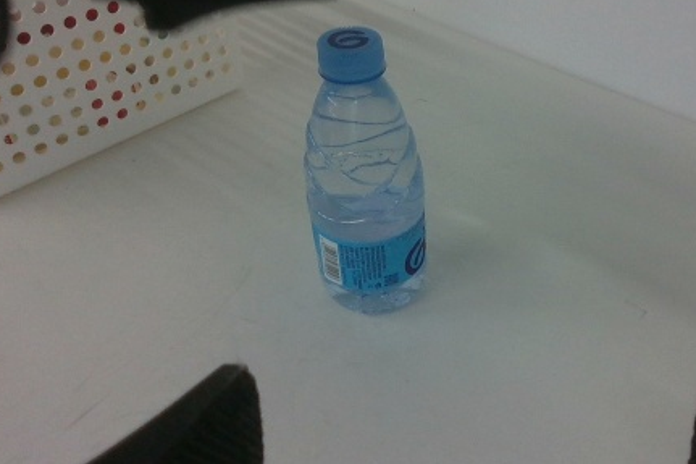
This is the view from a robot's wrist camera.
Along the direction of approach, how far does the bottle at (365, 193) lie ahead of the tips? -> ~25.8 cm
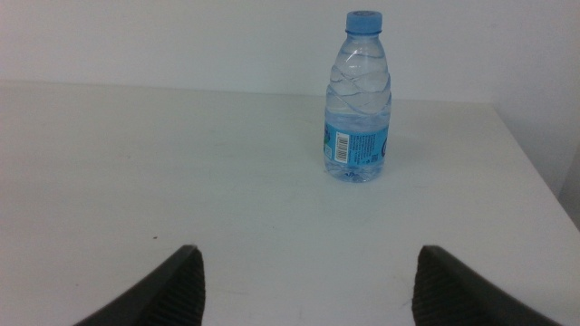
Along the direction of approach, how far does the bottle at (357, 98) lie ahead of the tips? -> ~27.4 cm
